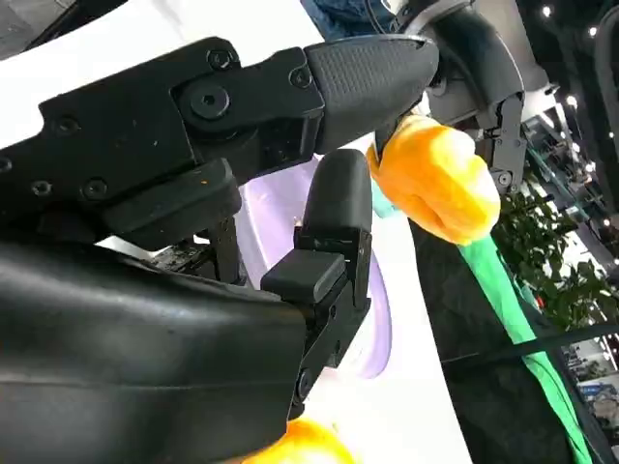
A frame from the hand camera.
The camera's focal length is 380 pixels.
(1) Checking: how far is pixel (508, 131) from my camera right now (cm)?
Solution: approximately 22cm
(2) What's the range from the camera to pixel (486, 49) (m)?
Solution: approximately 0.21m
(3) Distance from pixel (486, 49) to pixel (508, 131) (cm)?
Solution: approximately 5cm
